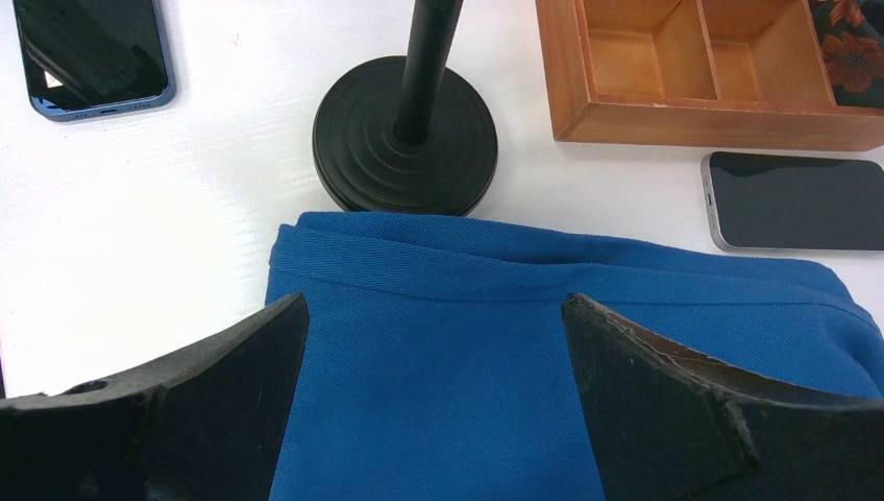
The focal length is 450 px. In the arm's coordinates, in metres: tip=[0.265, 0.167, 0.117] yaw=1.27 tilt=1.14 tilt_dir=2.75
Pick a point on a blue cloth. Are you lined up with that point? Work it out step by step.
Blue cloth: at (437, 416)
Spot straight below the gripper: (408, 322)
Error right in the picture ≈ 0.017 m
Error up in the picture ≈ -0.045 m
Picture right, in the arm's axes = (cos(yaw), sin(yaw)) = (cos(1.27), sin(1.27)) = (0.296, 0.955)
Picture up, in the arm's axes = (-sin(yaw), cos(yaw)) = (-0.955, 0.296)
Move = error right · picture right + error up · picture up = 0.017 · (0.296, 0.955) + (-0.045) · (-0.955, 0.296) = (0.048, 0.003) m
Target = tip + move = (0.265, 0.167) + (0.048, 0.003) = (0.313, 0.170) m
Distance to move = √(0.048² + 0.003²) = 0.048 m
Lined up (within 0.02 m)? 0.048 ≥ 0.02, so no
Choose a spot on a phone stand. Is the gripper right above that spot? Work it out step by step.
Phone stand: at (403, 127)
Spot straight below the gripper: (408, 322)
Error right in the picture ≈ -0.004 m
Error up in the picture ≈ 0.110 m
Picture right, in the arm's axes = (cos(yaw), sin(yaw)) = (cos(1.27), sin(1.27)) = (0.296, 0.955)
Picture up, in the arm's axes = (-sin(yaw), cos(yaw)) = (-0.955, 0.296)
Move = error right · picture right + error up · picture up = -0.004 · (0.296, 0.955) + 0.110 · (-0.955, 0.296) = (-0.106, 0.029) m
Target = tip + move = (0.265, 0.167) + (-0.106, 0.029) = (0.159, 0.196) m
Distance to move = √((-0.106)² + 0.029²) = 0.110 m
Lined up (within 0.02 m)? 0.110 ≥ 0.02, so no
